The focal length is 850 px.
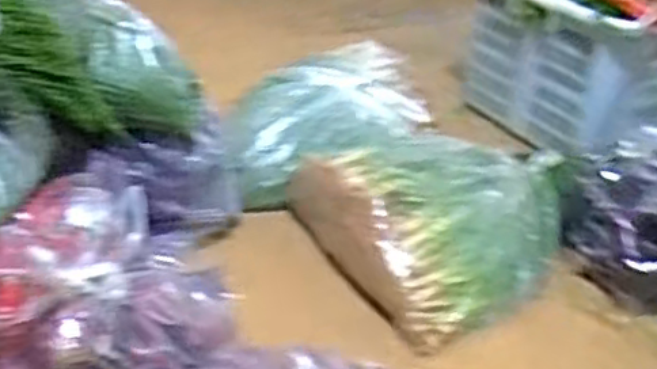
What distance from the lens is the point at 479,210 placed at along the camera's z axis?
1.46 m

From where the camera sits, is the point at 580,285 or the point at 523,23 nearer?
the point at 580,285

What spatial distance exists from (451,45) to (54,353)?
1.57 meters

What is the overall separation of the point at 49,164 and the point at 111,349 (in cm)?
28.0

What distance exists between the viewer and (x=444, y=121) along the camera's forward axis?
7.888 feet

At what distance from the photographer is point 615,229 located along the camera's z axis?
143.7 centimetres

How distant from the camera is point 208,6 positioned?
247.4 cm

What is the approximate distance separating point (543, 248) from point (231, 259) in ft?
1.77

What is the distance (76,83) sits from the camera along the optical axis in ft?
3.24

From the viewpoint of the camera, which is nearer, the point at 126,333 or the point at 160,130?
the point at 126,333

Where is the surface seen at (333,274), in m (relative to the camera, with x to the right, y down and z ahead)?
(0.008, 0.151, 1.432)

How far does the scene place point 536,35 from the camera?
1863 mm

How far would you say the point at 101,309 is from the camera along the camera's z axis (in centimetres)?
110.4

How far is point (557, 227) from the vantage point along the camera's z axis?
5.044 feet

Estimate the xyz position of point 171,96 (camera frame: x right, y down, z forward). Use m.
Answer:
(-0.248, -0.138, 1.336)

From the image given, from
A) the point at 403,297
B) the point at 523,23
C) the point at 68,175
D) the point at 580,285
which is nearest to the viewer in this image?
the point at 68,175

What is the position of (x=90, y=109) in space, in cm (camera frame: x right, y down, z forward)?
(-27.9, -8.8, 98.3)

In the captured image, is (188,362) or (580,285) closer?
(188,362)

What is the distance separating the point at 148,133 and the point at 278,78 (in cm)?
41.5

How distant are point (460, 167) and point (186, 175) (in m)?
0.47

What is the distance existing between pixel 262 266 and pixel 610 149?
0.64 meters

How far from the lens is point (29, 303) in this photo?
1.04 meters

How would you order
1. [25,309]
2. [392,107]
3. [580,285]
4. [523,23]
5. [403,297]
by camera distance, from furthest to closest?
[523,23] > [392,107] > [580,285] > [403,297] > [25,309]
